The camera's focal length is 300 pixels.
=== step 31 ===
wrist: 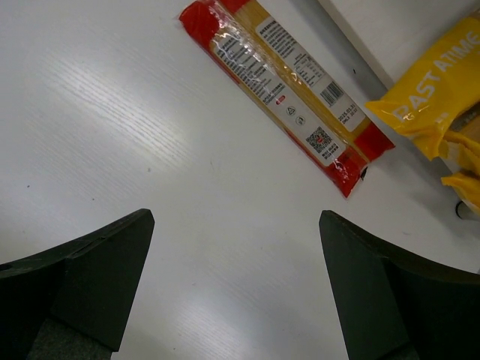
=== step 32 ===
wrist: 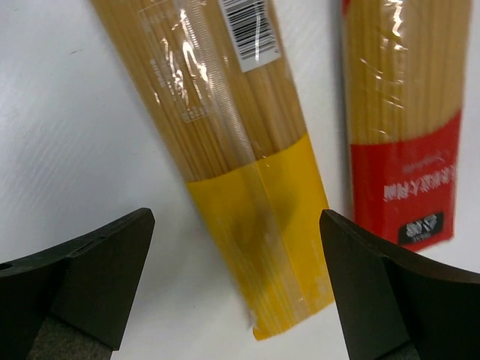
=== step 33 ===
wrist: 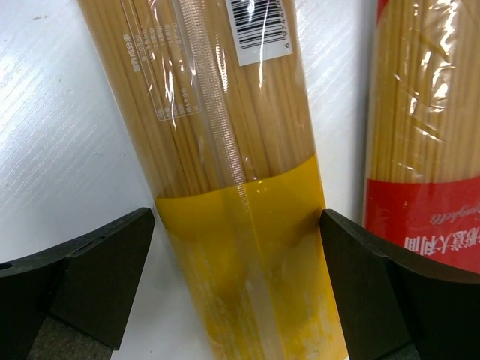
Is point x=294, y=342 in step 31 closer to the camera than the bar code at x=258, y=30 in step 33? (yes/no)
No

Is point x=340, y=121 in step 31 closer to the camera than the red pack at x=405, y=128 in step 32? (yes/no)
No

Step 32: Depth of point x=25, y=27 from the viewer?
About 14.0 centimeters

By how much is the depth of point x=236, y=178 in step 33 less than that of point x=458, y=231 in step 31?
26.1 centimeters

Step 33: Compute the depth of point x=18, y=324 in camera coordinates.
About 6.4 centimeters

